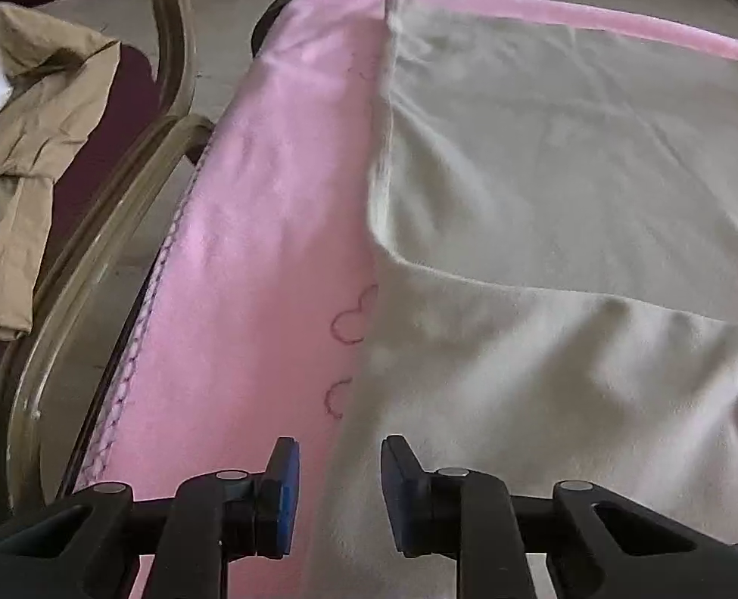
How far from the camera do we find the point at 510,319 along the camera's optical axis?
228mm

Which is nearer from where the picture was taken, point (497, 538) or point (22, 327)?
point (497, 538)

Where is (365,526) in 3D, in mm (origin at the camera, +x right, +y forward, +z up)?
(-1, 176, -75)

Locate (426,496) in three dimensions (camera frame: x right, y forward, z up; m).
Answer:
(0.011, 0.103, -0.037)

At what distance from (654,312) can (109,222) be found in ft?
0.851

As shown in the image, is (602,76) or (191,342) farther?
(602,76)

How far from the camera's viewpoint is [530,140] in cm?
32.3

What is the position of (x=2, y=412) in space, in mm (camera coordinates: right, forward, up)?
(-146, 187, -44)

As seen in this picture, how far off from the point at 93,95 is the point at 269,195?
0.367 ft

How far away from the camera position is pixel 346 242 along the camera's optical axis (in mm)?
266

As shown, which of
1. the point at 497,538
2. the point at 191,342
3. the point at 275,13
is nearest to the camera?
the point at 497,538

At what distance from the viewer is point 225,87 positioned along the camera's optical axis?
110.5cm

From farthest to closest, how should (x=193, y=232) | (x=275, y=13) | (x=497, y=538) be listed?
(x=275, y=13), (x=193, y=232), (x=497, y=538)

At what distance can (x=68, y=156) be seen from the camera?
238 mm

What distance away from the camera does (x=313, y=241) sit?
267 mm

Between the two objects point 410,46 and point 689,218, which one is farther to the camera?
point 410,46

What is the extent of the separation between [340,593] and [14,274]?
0.175 meters

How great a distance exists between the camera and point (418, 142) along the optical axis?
0.316 meters

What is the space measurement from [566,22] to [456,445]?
1.396ft

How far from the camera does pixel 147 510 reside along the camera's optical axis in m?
0.086

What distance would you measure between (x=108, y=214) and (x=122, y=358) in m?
0.079

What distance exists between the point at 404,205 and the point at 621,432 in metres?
0.150

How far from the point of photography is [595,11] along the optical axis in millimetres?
468
